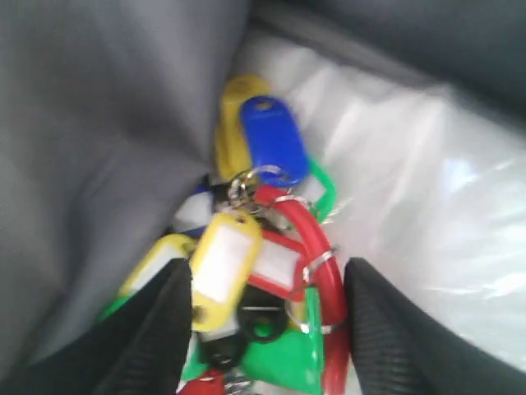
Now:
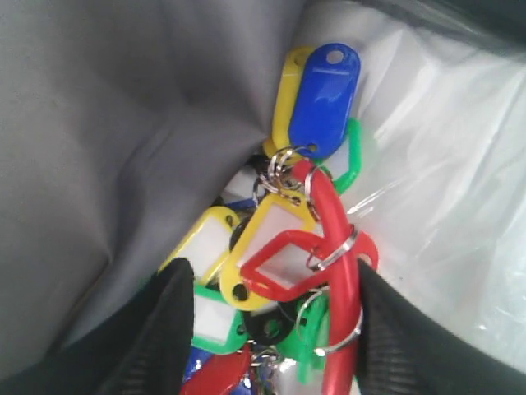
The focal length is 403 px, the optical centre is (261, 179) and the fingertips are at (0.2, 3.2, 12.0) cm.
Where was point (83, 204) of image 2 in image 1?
[34, 239]
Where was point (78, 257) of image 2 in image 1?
[33, 291]
